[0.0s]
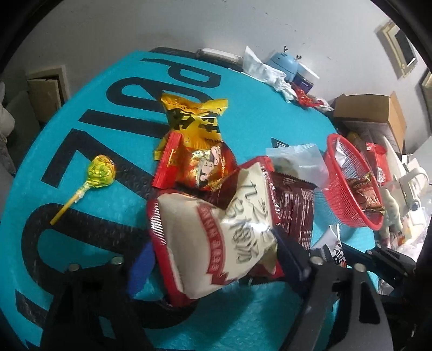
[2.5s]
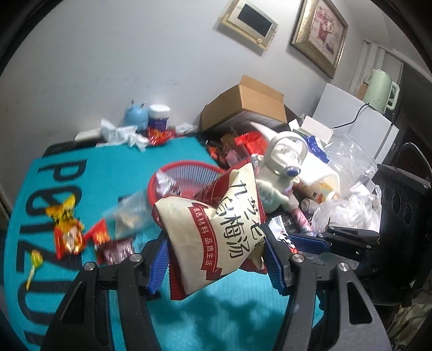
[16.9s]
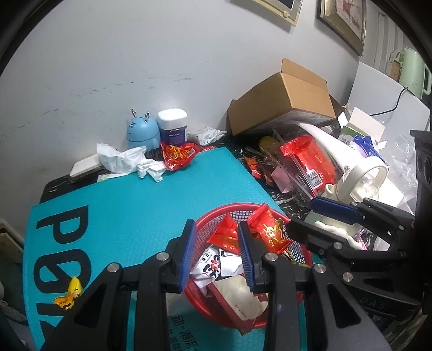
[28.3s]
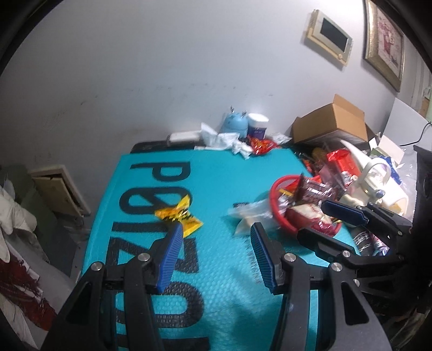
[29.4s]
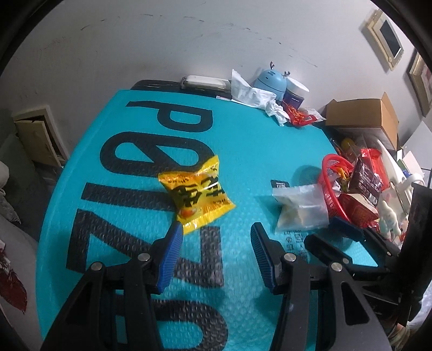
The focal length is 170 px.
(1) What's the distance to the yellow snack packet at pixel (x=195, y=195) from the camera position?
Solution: 6.2 in
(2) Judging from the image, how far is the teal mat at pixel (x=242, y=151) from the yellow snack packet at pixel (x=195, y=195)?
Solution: 5.7 in
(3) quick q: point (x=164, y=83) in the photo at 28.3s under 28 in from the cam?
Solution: yes
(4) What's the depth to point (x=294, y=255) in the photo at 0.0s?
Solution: 2.9 in
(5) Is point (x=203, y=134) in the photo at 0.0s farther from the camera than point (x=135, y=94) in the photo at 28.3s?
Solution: no
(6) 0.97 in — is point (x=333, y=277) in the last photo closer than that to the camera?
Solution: no
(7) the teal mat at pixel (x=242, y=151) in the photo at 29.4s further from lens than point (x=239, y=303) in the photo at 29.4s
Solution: yes
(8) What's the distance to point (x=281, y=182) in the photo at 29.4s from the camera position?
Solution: 10.0 in
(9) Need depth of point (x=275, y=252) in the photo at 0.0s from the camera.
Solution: 3.5 in
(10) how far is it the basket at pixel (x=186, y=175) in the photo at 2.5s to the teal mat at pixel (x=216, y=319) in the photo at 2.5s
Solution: 11.7 in
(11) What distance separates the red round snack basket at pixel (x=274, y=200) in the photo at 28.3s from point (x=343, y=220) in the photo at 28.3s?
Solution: 6.6 in
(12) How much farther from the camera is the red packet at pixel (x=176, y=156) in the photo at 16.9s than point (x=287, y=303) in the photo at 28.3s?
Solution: 12.1 in
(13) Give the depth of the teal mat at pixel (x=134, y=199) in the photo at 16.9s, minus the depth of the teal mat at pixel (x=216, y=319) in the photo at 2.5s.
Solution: 4.5 in
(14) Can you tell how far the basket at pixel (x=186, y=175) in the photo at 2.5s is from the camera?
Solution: 14.8 in
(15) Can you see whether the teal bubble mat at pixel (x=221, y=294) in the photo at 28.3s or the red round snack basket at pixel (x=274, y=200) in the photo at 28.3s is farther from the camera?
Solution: the red round snack basket
